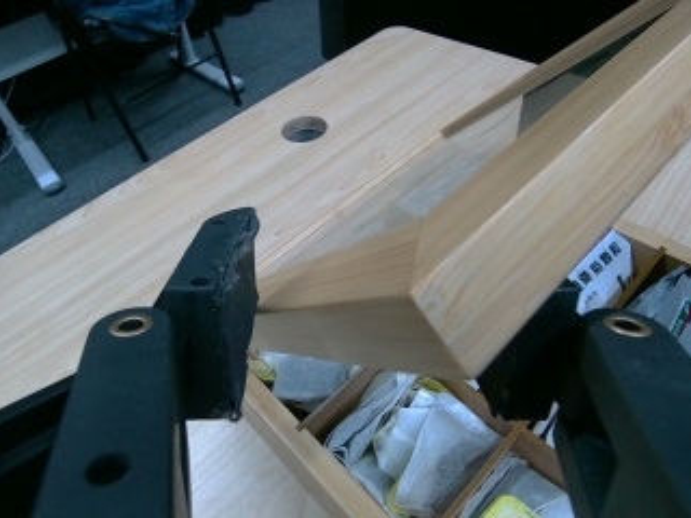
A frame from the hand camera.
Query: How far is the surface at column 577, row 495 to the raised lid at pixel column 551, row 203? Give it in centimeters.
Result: 4.5
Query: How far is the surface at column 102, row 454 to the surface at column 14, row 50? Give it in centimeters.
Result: 205.0
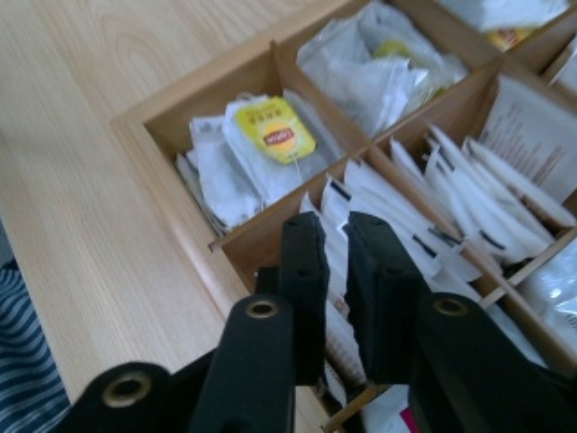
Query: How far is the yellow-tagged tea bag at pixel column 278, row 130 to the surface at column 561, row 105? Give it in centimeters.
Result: 11.1
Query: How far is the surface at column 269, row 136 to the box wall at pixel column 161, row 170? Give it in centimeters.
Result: 4.7
